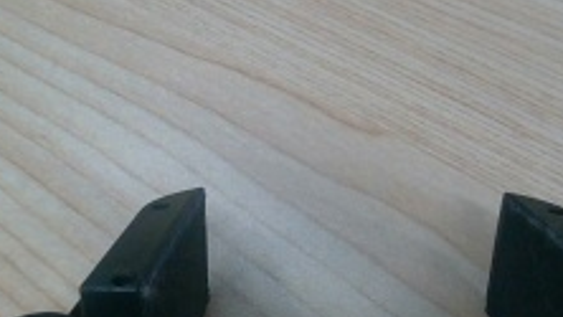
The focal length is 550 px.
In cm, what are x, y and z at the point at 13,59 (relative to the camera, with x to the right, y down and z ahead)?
(-6.7, -2.5, 14.3)

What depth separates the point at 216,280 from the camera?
0.354ft

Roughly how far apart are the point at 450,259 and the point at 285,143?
0.045m

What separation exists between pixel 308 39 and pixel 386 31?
21mm

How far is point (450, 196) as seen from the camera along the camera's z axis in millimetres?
118

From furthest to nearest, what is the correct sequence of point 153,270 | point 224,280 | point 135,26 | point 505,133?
point 135,26 > point 505,133 > point 224,280 > point 153,270

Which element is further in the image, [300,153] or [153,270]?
[300,153]

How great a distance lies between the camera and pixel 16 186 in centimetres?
12.1

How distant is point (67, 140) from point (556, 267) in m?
0.104

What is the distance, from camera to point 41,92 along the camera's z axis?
137 millimetres

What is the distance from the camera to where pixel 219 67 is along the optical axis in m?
0.141

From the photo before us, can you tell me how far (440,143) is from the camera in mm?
127

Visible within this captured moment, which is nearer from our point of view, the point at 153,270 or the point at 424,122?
the point at 153,270

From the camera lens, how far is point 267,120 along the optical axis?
131 millimetres

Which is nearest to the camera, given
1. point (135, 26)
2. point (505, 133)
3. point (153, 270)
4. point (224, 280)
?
point (153, 270)

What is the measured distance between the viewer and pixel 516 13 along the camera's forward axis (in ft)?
0.500

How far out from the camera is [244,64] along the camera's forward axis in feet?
0.465

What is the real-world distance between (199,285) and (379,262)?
41mm

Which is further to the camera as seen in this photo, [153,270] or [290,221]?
[290,221]

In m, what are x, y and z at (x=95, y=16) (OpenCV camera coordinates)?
(-0.050, -0.038, 0.152)

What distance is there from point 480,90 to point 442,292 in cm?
5.6

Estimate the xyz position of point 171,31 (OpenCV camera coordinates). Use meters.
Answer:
(-0.029, -0.033, 0.149)

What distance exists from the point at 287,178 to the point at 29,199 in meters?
0.056
